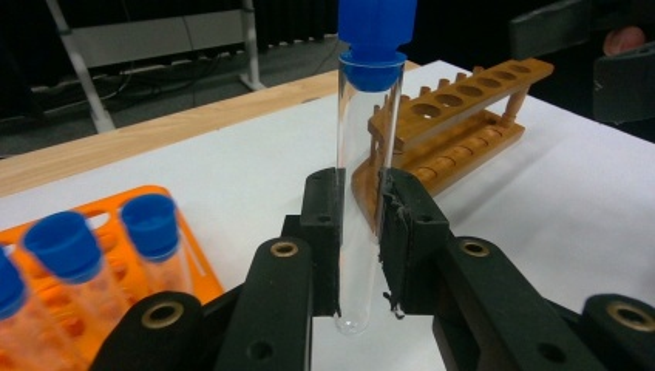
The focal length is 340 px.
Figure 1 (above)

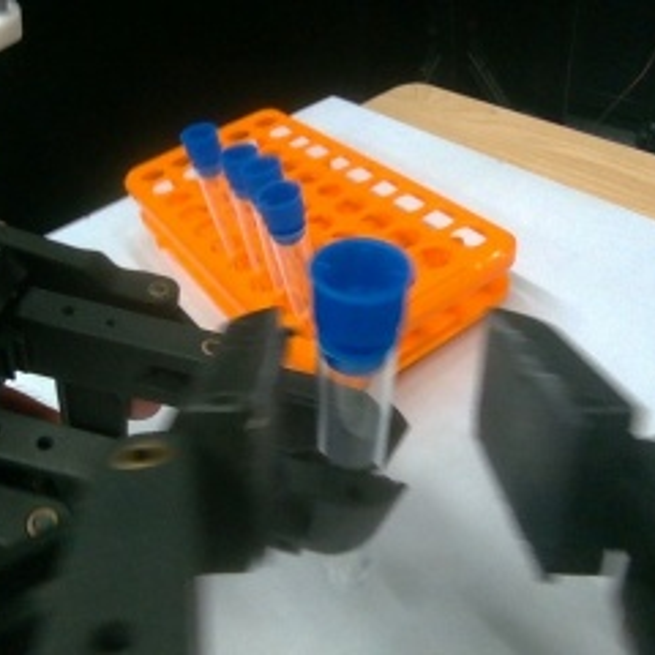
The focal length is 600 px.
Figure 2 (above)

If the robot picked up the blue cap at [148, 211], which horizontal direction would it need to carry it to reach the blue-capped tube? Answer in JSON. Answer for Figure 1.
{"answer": "right"}
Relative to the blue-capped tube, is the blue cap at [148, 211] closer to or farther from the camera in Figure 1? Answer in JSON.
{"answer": "farther"}
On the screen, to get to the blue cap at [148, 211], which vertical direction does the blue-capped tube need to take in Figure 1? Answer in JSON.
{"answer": "down"}
